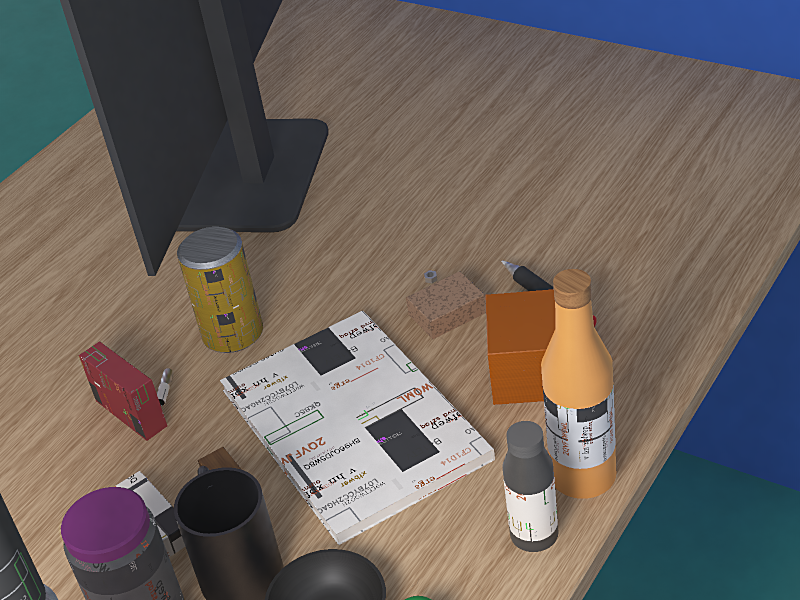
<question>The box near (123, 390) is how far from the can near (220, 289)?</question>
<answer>0.14 m</answer>
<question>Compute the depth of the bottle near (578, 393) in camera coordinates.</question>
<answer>1.15 m</answer>
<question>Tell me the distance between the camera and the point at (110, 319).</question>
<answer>1.51 m</answer>
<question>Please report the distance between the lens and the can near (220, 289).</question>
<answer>1.38 m</answer>
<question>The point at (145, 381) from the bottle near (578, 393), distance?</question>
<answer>0.43 m</answer>
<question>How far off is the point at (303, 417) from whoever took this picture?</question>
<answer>1.33 m</answer>
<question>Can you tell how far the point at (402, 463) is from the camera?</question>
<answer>1.27 m</answer>
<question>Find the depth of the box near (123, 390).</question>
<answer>1.32 m</answer>
